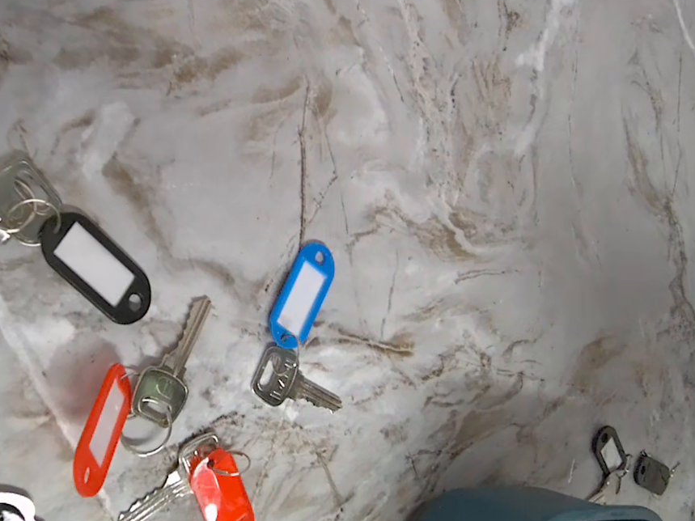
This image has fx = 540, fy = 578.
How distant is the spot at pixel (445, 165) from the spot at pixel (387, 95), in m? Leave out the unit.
0.051
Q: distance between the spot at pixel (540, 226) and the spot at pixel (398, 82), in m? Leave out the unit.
0.136
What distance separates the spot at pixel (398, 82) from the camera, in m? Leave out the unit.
0.287
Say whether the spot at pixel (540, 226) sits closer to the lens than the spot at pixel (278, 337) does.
no
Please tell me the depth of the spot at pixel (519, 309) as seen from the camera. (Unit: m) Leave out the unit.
0.359
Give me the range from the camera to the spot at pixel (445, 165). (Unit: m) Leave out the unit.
0.311
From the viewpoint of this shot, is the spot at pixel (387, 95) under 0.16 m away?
no
